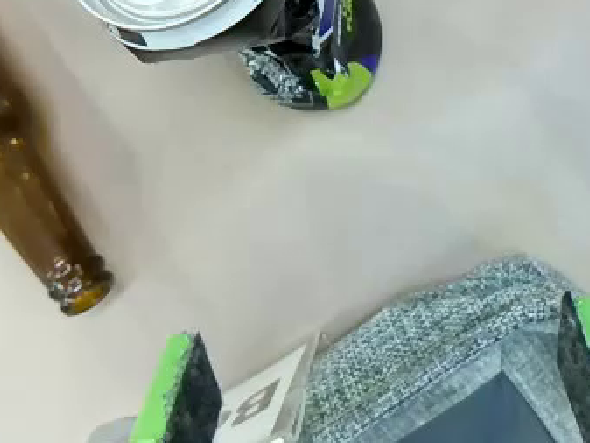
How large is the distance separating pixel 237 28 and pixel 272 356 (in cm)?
15.5

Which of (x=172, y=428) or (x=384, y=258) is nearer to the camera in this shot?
(x=172, y=428)

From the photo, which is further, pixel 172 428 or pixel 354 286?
pixel 354 286

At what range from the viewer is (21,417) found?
28.6cm

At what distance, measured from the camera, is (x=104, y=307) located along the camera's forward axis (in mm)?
273

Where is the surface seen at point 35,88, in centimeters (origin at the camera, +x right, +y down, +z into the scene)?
(-12.6, -6.1, 28.4)

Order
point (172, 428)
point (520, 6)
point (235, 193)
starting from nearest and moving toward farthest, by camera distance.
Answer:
point (172, 428), point (520, 6), point (235, 193)

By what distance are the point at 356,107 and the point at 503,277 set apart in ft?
0.28

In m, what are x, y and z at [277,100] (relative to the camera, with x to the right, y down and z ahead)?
(-0.007, -0.047, 0.245)

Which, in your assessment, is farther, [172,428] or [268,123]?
[268,123]

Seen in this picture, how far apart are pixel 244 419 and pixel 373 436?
5.5 cm

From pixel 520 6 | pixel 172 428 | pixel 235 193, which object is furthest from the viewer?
pixel 235 193

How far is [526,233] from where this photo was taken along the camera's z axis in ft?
0.75

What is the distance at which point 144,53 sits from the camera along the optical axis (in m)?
0.14

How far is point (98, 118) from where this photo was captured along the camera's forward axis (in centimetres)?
27.4

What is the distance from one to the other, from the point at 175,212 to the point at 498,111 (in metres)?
0.14

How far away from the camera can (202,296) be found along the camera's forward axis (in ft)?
0.86

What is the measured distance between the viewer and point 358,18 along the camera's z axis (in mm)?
213

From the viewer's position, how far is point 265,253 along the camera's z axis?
0.25 metres

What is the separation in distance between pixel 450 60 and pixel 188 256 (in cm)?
13.3

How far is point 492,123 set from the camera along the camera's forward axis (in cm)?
23.1

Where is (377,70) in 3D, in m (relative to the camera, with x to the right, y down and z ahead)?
(0.031, -0.058, 0.238)

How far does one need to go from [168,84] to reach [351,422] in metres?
0.17
